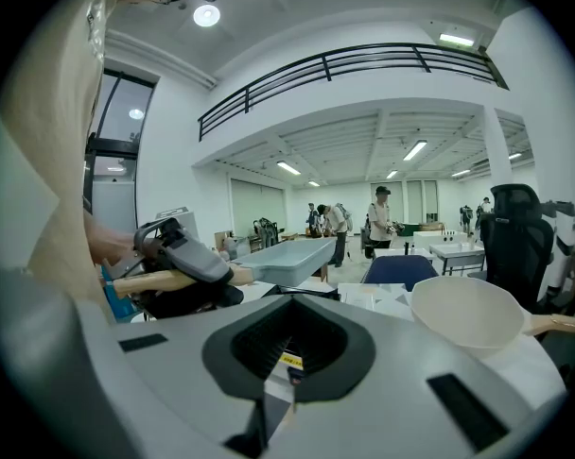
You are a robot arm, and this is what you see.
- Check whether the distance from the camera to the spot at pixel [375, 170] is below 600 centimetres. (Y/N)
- Y.
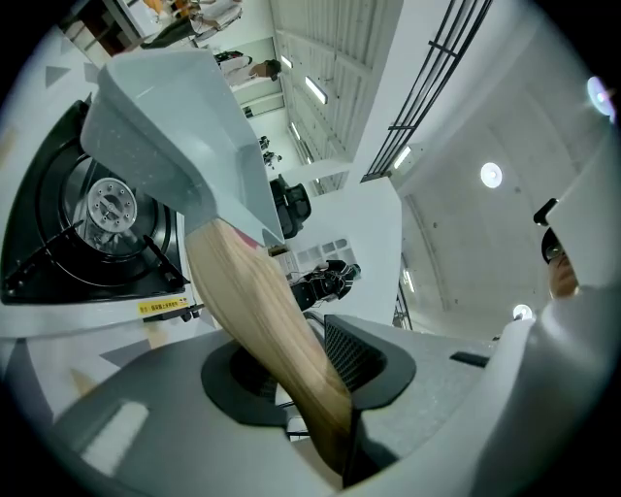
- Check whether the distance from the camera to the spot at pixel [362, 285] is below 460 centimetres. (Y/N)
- Y.
